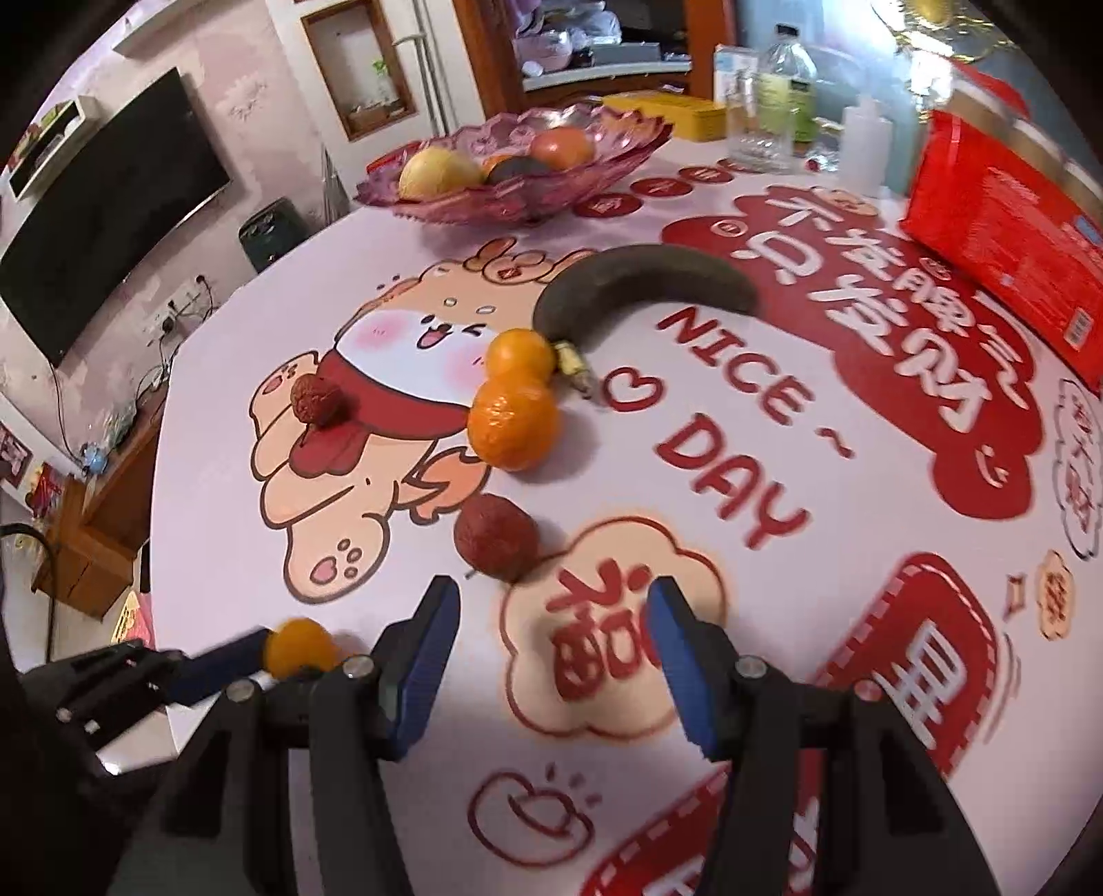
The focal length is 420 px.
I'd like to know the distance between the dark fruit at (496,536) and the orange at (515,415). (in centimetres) 4.7 centimetres.
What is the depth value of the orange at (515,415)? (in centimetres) 15.9 centimetres.
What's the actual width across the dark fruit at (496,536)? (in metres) 0.032 metres.
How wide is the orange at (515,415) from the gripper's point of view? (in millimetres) 37 millimetres.
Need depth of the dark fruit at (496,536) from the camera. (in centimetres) 14.7 centimetres.
